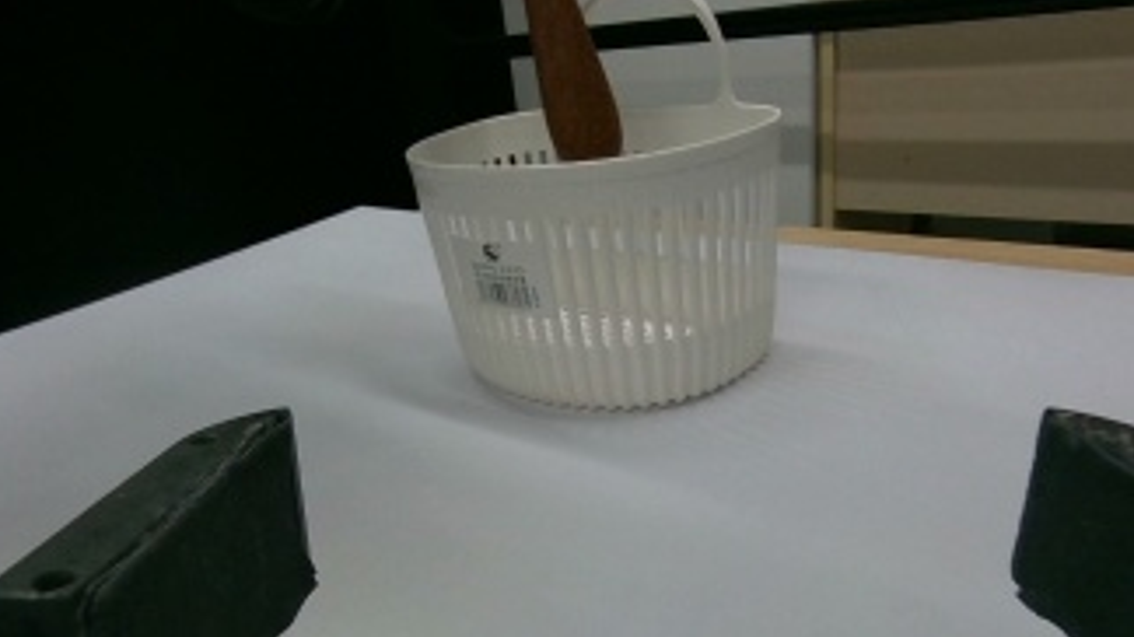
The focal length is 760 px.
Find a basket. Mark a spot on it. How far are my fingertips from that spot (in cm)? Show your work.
Where the fingertips would meet: pixel (650, 432), depth: about 11.2 cm
Basket: pixel (603, 257), depth: about 27.6 cm
Ahead = object depth - fingertip depth = 27.6 - 11.2 = 16.4 cm
Right of the fingertips: about -0.4 cm
Down from the fingertips: about -5.4 cm
Total distance = sqrt(ahead^2 + right^2 + down^2) = sqrt(16.4^2 + (-0.4)^2 + (-5.4)^2) = 17.3 cm
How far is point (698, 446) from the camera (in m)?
0.280
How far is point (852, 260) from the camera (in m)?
0.430
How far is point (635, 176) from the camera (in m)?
0.259
